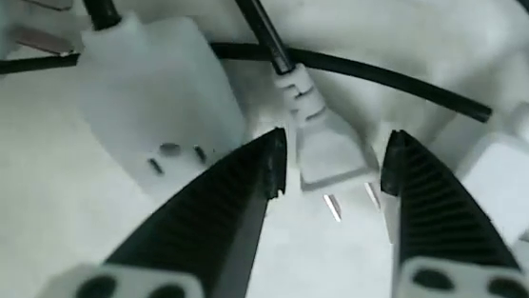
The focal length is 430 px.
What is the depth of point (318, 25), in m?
0.124
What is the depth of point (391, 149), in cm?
12.1
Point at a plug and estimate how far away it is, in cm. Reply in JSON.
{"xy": [335, 158], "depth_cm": 13.3}
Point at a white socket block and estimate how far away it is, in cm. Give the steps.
Pixel: (162, 109)
Endpoints: (95, 134), (217, 59)
Size in the image = √((217 − 95)² + (134 − 59)²) = 143 px
Real size ≈ 3.9 cm
Depth = focal length × real size ÷ size in the image = 430 × 3.9 ÷ 143 = 11.7 cm
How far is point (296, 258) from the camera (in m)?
0.158
